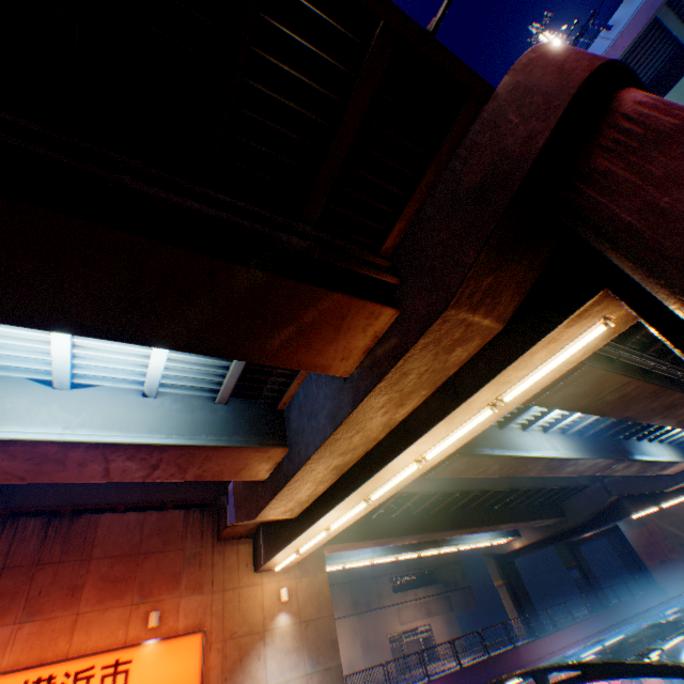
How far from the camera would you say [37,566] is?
11.1 metres

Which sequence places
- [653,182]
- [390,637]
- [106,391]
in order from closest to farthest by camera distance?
[653,182] → [106,391] → [390,637]

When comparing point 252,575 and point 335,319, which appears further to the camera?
point 252,575

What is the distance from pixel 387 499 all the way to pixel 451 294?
18739 mm

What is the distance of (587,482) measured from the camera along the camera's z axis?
30734 mm

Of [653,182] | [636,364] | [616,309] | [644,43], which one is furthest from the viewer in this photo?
[644,43]

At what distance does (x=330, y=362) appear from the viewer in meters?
7.14

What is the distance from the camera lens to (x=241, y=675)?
11.7 metres

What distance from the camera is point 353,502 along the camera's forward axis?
9.75 metres

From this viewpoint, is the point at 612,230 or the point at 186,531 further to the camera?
the point at 186,531

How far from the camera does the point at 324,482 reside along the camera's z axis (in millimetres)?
9812

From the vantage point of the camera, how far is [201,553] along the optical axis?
1344cm

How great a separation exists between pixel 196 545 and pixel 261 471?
20.2ft

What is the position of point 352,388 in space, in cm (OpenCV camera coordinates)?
(22, 99, 727)

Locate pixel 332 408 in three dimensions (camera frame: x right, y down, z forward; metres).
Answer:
(-0.21, 1.53, 7.82)

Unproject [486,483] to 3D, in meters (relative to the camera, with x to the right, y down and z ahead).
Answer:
(10.26, 10.03, 24.22)

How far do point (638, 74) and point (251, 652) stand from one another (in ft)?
116

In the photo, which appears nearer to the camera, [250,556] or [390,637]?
[250,556]

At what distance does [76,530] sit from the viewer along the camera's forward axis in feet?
39.8

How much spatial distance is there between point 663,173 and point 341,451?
7466 millimetres

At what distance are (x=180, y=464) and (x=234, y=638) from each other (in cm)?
809

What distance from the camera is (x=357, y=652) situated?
3516 cm

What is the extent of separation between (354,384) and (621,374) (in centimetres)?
924
